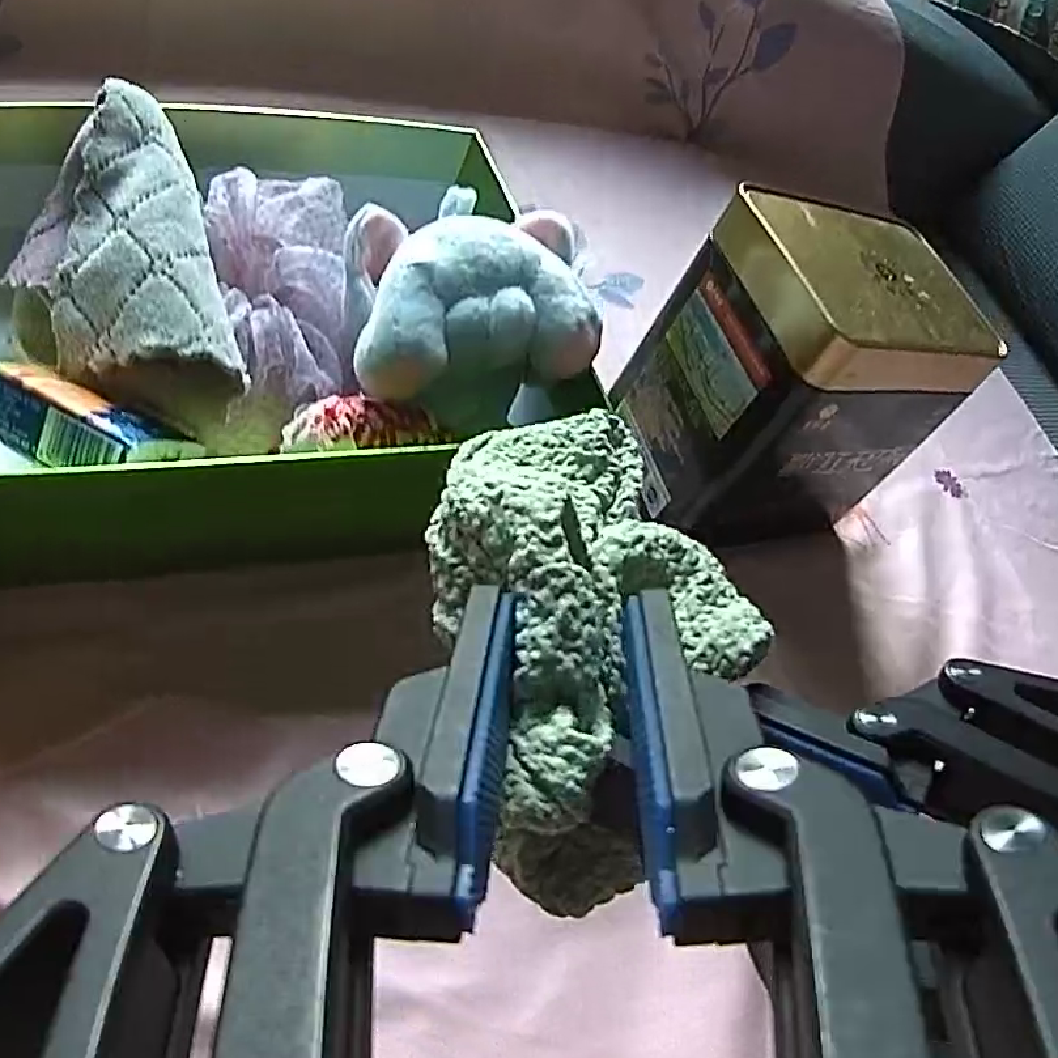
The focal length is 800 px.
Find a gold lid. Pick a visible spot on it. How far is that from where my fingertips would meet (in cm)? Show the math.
Where the fingertips would meet: pixel (583, 620), depth ≈ 13.1 cm
Gold lid: pixel (861, 309), depth ≈ 29.6 cm
Forward = object depth - fingertip depth = 29.6 - 13.1 = 16.5 cm
Right of the fingertips ≈ 10.7 cm
Down from the fingertips ≈ -7.5 cm
Total distance = sqrt(forward^2 + right^2 + down^2) = sqrt(16.5^2 + 10.7^2 + (-7.5)^2) = 21.0 cm
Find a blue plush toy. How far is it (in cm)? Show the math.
Position in the image: (462, 309)
Edge pixels: (347, 335), (583, 285)
Apparent span = sqrt((583 - 347)^2 + (335 - 285)^2) = 241 px
Actual span ≈ 9.0 cm
Depth = focal length * actual span / apparent span = 800 * 9.0 / 241 = 29.9 cm
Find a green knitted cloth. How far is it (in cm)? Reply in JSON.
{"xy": [542, 504], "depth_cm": 12.9}
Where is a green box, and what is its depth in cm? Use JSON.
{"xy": [11, 522], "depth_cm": 20.3}
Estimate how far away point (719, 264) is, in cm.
33.0
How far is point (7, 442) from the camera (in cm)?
22.1
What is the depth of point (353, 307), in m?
0.293
